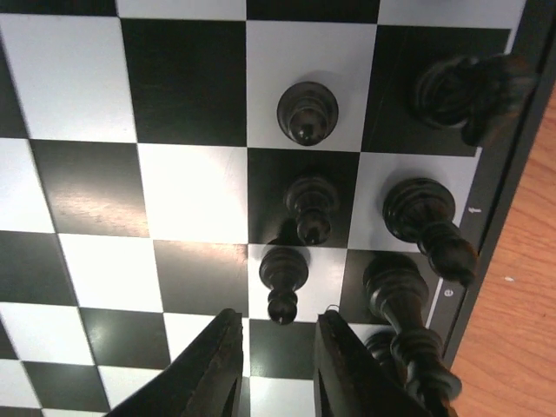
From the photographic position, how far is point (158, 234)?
0.110m

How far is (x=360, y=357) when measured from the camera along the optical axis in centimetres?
6.4

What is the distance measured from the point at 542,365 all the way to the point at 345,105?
0.152 meters

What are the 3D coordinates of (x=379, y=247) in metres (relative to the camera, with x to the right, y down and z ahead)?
(0.032, 0.012, 0.108)

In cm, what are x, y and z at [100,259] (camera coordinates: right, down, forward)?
(-6.1, 1.8, 11.5)

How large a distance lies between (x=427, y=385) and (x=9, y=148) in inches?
5.13

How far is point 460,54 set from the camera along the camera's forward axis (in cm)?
8.2

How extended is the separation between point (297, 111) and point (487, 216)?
7.0 cm

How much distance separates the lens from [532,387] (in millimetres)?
156

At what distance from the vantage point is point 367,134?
0.303 ft

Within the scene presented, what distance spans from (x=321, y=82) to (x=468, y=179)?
0.165 ft

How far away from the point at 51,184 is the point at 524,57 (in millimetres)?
135

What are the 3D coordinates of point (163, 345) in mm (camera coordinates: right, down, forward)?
(-45, 53, 132)

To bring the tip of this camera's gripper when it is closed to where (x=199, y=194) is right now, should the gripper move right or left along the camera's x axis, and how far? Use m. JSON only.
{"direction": "left", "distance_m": 0.025}

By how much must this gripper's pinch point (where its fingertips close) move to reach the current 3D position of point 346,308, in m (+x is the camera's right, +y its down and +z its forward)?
(0.023, 0.002, 0.024)

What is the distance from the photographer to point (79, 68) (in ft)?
0.292

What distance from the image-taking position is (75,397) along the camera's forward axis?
150 millimetres

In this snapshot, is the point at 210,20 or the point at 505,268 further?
the point at 505,268

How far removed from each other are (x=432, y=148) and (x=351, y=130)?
0.90 inches

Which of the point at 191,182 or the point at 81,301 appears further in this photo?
the point at 81,301

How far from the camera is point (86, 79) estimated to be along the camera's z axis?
9.0 centimetres

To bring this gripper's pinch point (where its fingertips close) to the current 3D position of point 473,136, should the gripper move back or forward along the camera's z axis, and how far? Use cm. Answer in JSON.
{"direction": "back", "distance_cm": 2.8}

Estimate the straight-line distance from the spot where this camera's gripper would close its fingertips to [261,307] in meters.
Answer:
0.026

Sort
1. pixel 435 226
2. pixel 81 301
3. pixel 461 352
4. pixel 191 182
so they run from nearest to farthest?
pixel 435 226 → pixel 191 182 → pixel 81 301 → pixel 461 352

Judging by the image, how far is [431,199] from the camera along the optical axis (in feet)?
0.295

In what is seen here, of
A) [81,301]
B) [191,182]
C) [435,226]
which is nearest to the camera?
[435,226]

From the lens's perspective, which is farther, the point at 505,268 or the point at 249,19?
the point at 505,268
